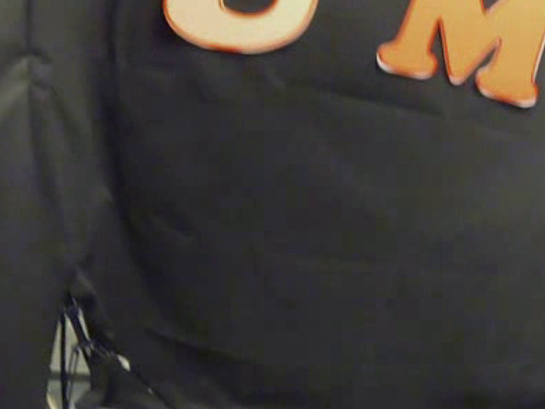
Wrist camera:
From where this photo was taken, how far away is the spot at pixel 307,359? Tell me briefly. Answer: The camera sees the spot at pixel 307,359 at a depth of 1.108m.
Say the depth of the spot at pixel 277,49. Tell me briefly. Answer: The distance between the lens and the spot at pixel 277,49 is 0.807m.
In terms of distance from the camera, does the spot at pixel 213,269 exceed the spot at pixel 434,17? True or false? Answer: true
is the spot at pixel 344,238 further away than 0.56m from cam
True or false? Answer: true
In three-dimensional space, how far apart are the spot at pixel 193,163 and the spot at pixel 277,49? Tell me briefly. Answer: The spot at pixel 193,163 and the spot at pixel 277,49 are 0.313m apart.
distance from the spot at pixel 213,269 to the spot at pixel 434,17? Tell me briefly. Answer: From the spot at pixel 213,269 to the spot at pixel 434,17 it is 0.769m.
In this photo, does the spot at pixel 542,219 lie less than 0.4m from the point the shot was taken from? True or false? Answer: false
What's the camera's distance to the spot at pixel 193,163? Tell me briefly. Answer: Along the camera's viewing axis, the spot at pixel 193,163 is 0.929m out.
